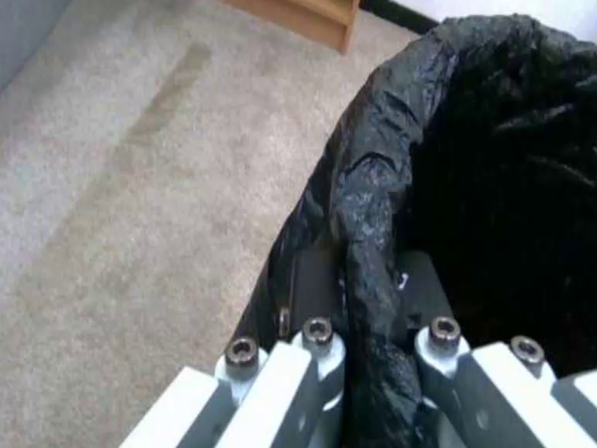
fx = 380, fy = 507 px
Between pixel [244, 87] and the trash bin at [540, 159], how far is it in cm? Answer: 63.2cm
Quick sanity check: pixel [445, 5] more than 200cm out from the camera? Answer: Nope
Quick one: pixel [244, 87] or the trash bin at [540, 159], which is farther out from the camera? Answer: Pixel [244, 87]
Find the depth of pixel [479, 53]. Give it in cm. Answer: 16.4cm
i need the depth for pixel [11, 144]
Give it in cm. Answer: 52.0cm
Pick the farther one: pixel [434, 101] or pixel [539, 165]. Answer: Pixel [539, 165]
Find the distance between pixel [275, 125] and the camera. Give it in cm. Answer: 70.1cm
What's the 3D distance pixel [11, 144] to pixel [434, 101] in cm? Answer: 56.7cm
